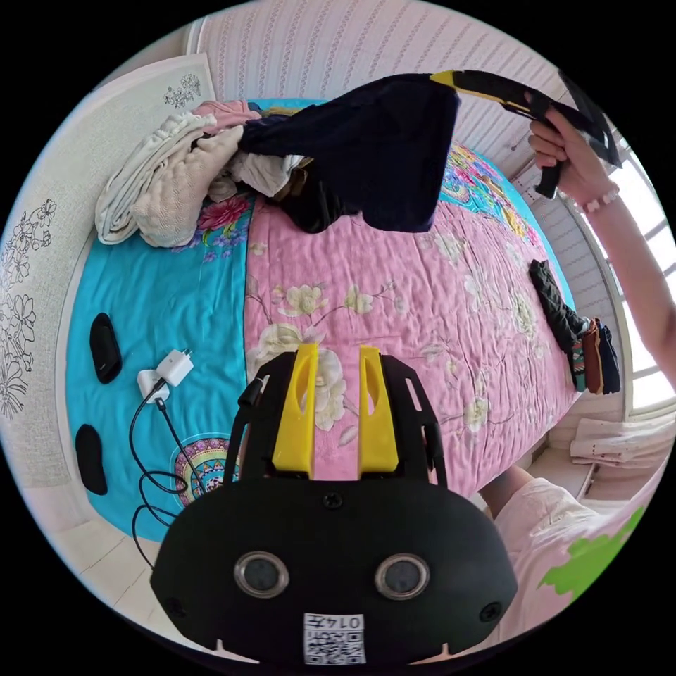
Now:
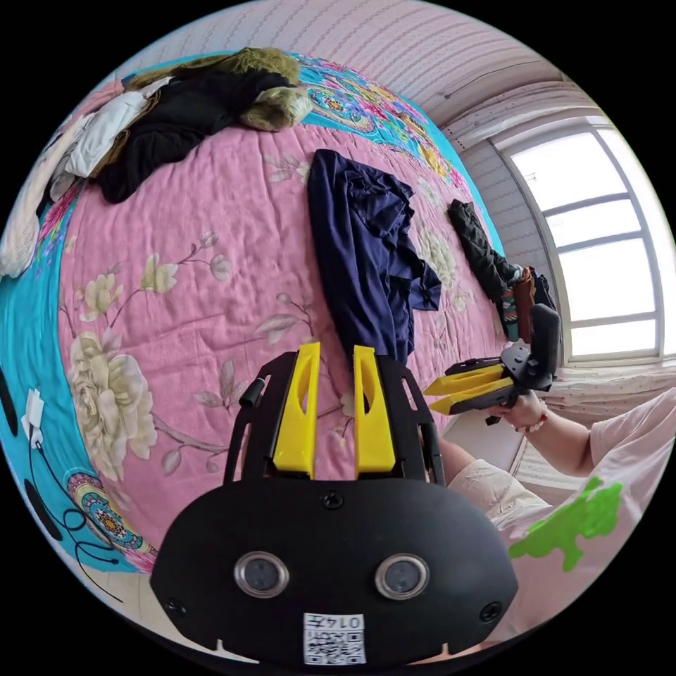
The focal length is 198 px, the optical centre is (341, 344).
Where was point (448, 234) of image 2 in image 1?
[530, 292]
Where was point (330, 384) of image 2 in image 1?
[460, 396]
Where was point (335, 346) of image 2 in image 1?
[466, 371]
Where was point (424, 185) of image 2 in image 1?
[511, 249]
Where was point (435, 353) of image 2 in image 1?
[521, 390]
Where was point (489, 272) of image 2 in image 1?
[562, 325]
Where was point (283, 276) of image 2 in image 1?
[435, 318]
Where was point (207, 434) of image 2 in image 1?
hidden
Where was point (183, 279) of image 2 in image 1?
[377, 308]
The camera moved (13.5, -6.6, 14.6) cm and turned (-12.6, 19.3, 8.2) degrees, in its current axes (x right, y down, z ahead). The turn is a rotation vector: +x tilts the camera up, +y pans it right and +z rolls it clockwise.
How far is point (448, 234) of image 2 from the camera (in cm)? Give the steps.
Same point in image 1: (530, 292)
Lens distortion: too large to triangulate
Depth by eye ≈ 56.3 cm
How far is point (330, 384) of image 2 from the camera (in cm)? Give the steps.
Same point in image 1: (460, 396)
Lens distortion: too large to triangulate
Depth by eye ≈ 29.5 cm
